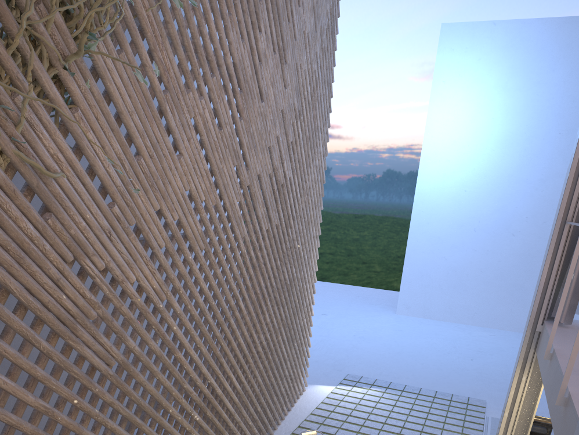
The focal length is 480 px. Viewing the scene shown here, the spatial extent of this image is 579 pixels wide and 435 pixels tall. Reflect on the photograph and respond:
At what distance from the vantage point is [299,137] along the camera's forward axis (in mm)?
3958

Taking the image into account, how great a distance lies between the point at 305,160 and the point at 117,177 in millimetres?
2534

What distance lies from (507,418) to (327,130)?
2.99 m

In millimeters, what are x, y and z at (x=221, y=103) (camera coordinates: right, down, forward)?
(-316, -489, 2593)

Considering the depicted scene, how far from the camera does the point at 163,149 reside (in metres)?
2.08

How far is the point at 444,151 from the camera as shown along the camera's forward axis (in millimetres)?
8765

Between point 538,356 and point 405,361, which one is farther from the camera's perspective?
point 405,361

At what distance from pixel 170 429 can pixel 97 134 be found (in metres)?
1.25

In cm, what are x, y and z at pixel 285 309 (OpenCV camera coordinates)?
(-3, 71, 390)

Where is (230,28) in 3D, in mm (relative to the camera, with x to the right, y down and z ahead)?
(-273, -794, 2668)

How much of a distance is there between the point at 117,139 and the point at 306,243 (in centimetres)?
272

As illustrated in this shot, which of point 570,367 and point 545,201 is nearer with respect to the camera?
point 570,367

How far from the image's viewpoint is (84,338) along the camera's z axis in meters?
1.57

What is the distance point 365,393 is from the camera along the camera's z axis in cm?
487

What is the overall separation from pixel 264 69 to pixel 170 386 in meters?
1.87

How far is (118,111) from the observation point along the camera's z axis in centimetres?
183

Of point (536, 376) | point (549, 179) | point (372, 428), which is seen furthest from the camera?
point (549, 179)

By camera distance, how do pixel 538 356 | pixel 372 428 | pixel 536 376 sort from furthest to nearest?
1. pixel 372 428
2. pixel 536 376
3. pixel 538 356

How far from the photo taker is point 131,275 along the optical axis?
1834 mm

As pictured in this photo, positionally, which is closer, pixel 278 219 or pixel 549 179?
pixel 278 219

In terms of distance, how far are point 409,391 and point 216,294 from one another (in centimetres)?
330

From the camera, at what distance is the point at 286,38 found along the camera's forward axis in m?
3.49

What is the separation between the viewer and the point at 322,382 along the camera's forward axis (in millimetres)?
5149
